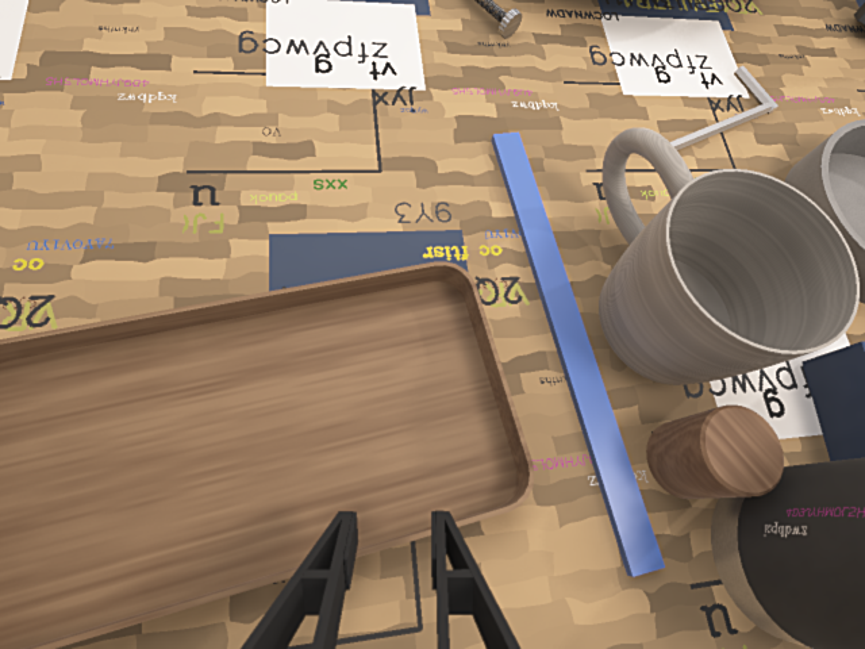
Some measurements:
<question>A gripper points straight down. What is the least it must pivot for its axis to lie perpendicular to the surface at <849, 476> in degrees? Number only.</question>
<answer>90</answer>
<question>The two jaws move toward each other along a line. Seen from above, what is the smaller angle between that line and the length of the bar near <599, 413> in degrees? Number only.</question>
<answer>77</answer>
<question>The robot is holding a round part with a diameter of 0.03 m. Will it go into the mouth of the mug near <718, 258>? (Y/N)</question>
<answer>Y</answer>
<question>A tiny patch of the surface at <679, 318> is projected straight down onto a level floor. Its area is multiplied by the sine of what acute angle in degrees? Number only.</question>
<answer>1</answer>
